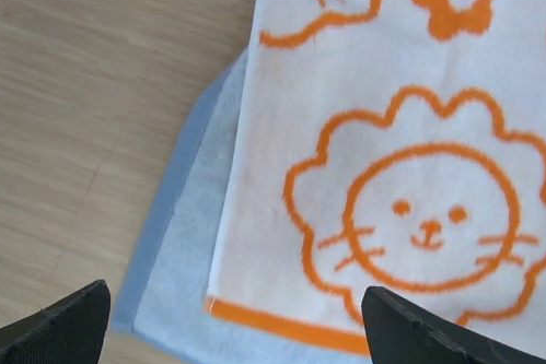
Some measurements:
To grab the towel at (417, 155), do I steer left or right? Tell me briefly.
The towel at (417, 155)? right.
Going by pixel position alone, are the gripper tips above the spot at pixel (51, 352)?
Yes.
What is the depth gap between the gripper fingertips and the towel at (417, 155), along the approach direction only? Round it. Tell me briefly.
5 in in the pointing direction.
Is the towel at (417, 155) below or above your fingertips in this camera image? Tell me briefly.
The towel at (417, 155) appears above the fingertips in the camera image.
